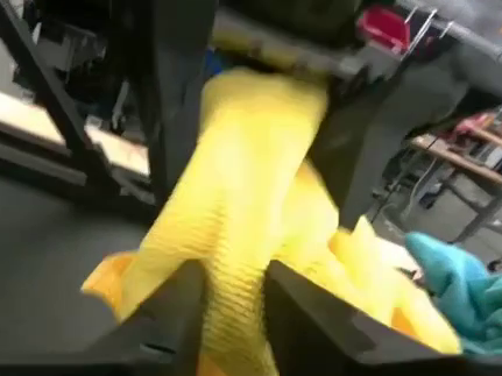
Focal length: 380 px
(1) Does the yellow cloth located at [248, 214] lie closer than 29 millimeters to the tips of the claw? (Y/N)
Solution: Y.
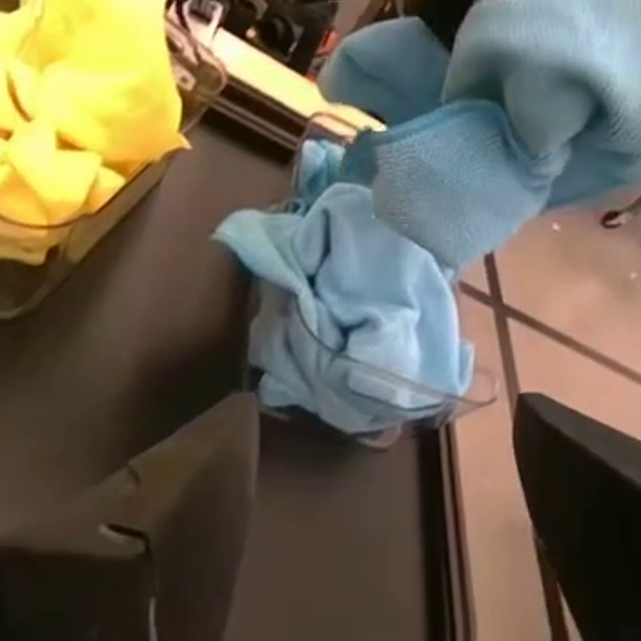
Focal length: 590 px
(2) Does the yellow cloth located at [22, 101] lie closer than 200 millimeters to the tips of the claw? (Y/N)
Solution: N.
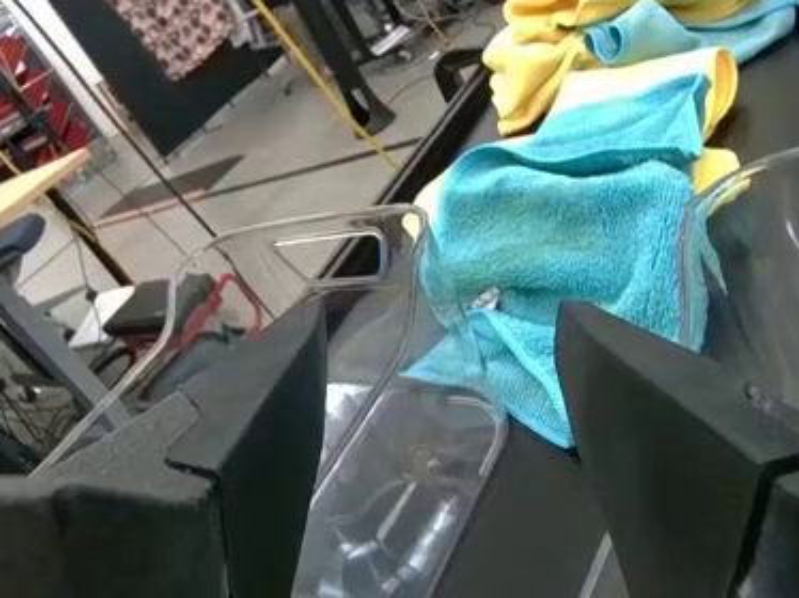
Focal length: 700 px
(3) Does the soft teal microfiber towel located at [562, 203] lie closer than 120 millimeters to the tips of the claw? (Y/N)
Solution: N.
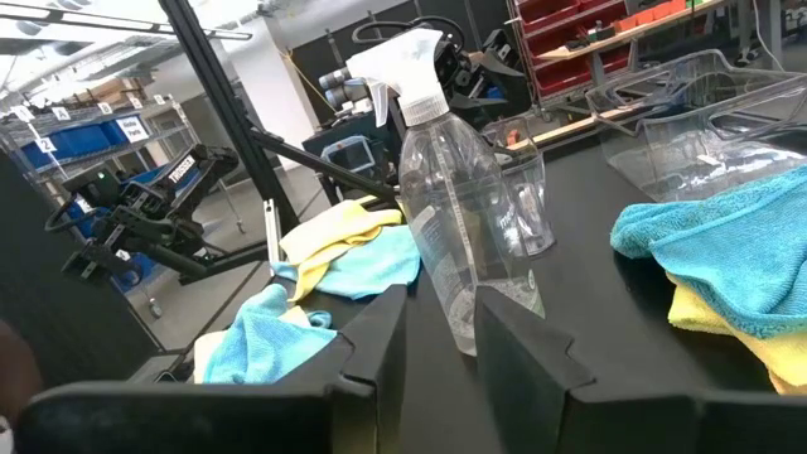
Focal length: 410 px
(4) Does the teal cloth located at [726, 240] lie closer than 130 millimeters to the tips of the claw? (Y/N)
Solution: N.
